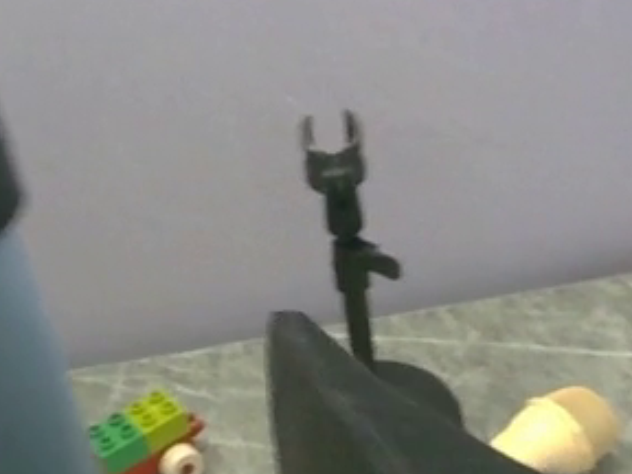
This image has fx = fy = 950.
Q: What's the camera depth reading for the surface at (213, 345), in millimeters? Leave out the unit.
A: 763
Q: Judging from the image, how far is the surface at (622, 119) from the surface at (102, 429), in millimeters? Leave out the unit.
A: 440
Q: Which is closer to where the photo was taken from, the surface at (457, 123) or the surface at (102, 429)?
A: surface at (102, 429)
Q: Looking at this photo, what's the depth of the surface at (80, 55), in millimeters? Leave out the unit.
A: 668
